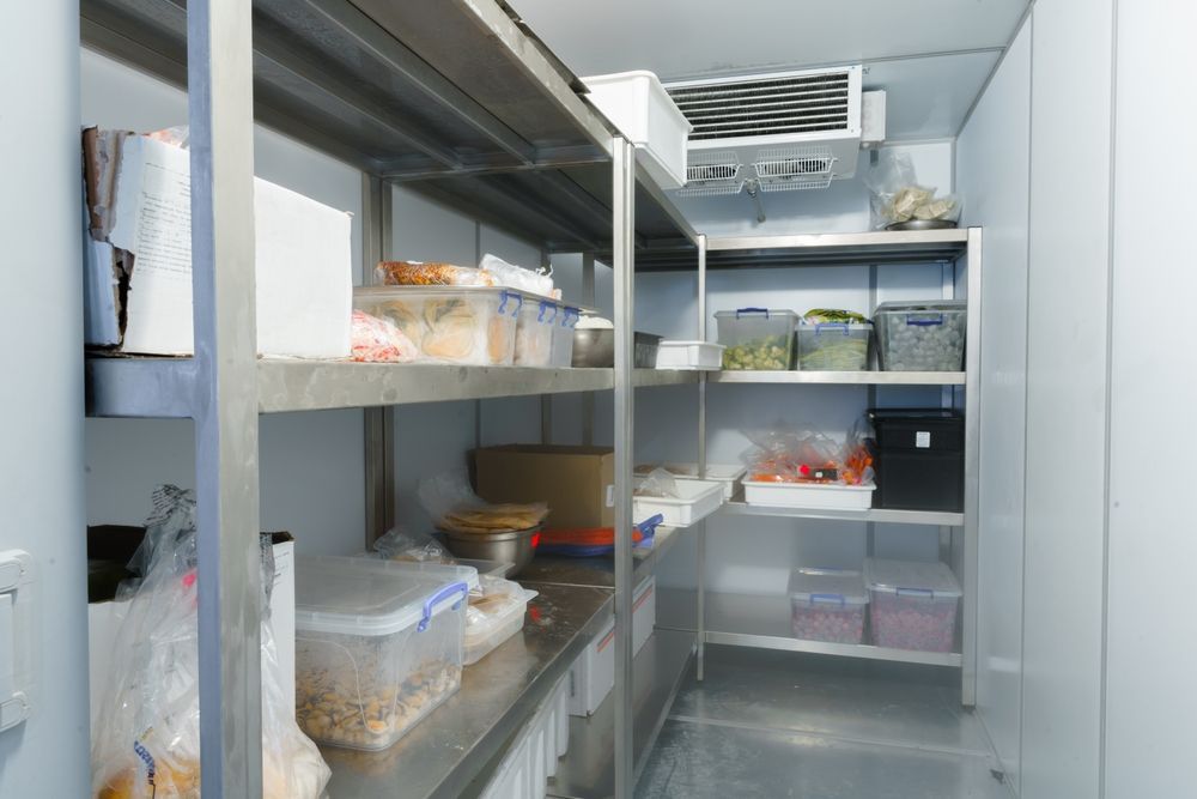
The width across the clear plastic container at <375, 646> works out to 0.29 meters.
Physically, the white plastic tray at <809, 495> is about 0.43 meters in length.
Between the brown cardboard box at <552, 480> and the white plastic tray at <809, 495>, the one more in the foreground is the brown cardboard box.
